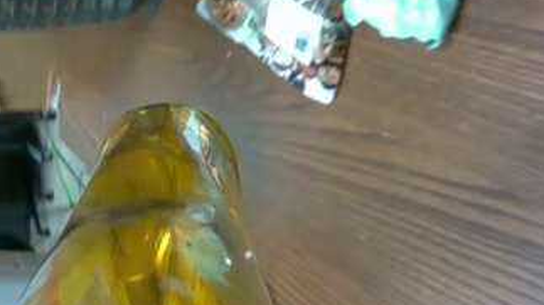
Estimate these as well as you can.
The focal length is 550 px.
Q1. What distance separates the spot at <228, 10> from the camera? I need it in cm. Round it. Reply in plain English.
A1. Close to 49 centimetres.

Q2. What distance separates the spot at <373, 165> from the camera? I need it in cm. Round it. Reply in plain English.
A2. Close to 43 centimetres.

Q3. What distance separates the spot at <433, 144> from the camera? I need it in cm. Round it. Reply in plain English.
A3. Close to 38 centimetres.

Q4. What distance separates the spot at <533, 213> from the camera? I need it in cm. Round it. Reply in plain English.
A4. Close to 34 centimetres.

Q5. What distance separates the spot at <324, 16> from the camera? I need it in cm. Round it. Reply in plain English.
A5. Close to 42 centimetres.

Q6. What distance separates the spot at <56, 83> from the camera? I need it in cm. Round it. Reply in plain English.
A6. Close to 102 centimetres.

